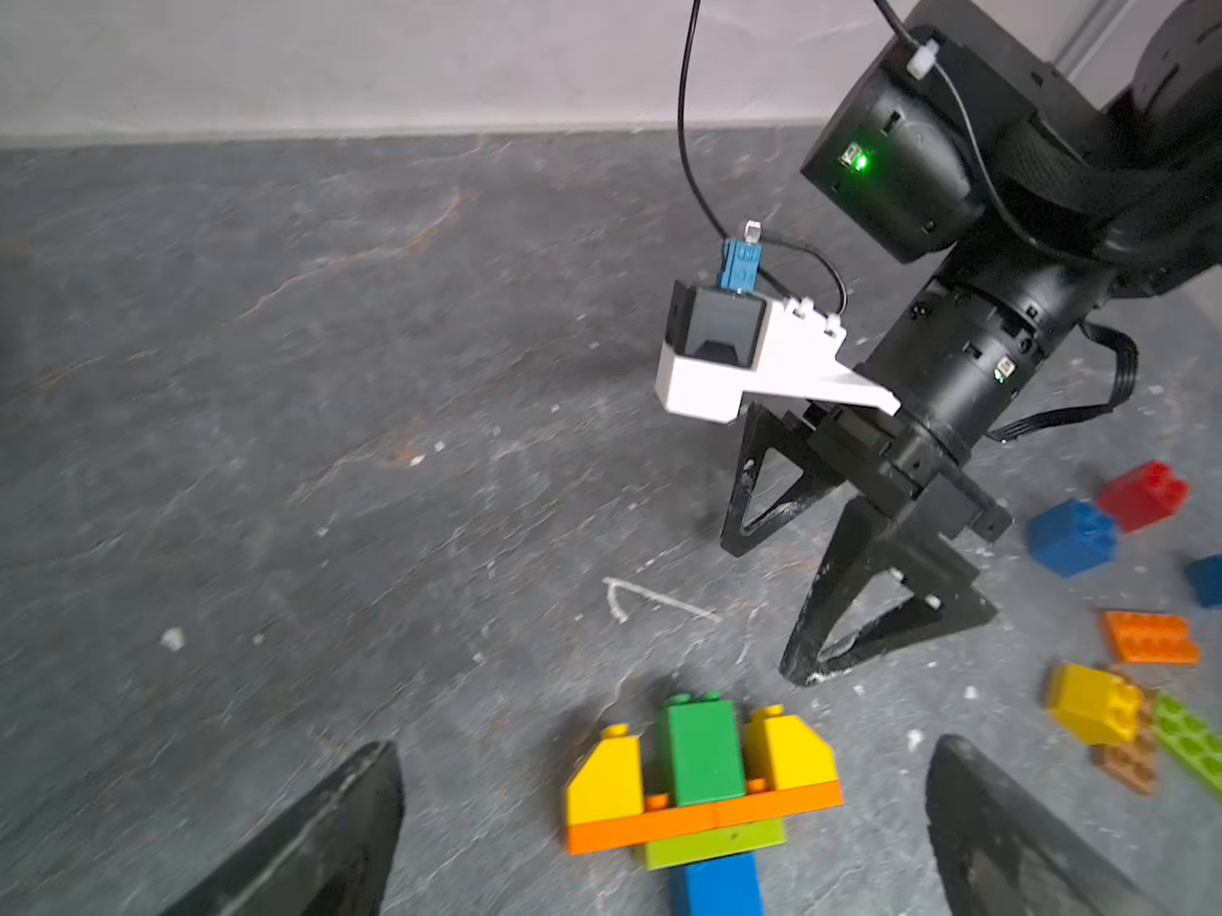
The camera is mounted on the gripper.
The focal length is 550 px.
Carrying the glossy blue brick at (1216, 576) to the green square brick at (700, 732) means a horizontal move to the left in the frame.
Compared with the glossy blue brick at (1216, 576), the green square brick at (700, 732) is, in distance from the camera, closer.
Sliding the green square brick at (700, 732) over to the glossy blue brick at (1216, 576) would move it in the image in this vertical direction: up.
